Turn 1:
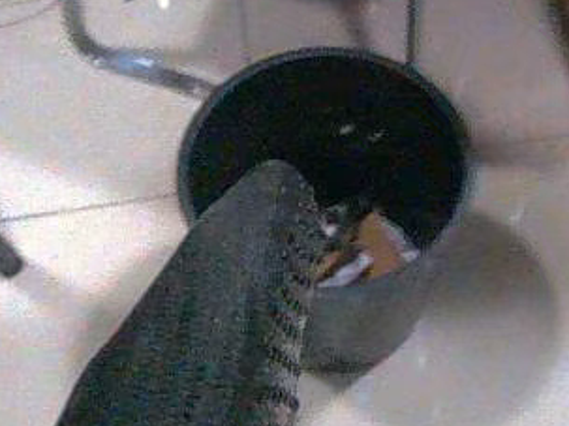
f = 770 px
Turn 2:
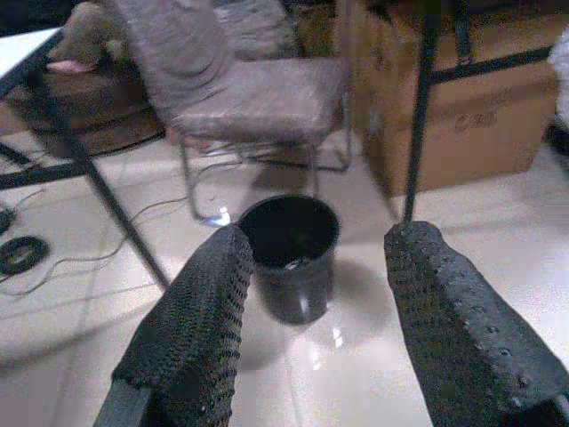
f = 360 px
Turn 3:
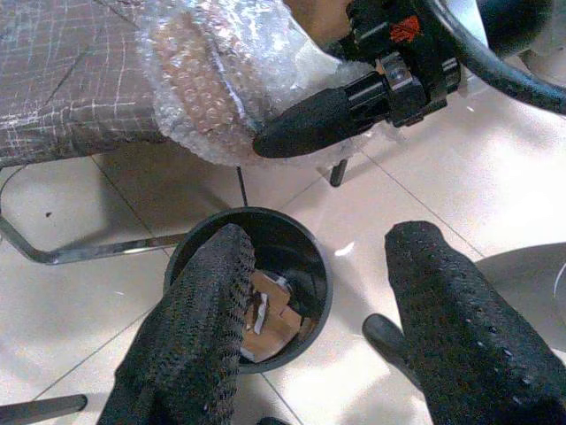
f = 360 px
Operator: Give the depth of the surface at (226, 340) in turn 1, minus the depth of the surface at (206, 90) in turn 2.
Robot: -94.9cm
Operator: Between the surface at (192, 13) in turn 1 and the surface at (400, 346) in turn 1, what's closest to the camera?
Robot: The surface at (400, 346) in turn 1
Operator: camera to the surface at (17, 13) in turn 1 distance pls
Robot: About 107.3cm
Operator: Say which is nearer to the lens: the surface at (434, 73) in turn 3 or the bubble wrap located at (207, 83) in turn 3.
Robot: The surface at (434, 73) in turn 3
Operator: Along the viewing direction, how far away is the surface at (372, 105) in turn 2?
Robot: About 117.5cm
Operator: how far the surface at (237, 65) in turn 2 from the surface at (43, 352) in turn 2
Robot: About 98.1cm
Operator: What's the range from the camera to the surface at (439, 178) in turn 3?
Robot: About 88.4cm
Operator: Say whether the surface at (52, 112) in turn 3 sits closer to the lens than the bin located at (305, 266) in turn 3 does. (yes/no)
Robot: Yes
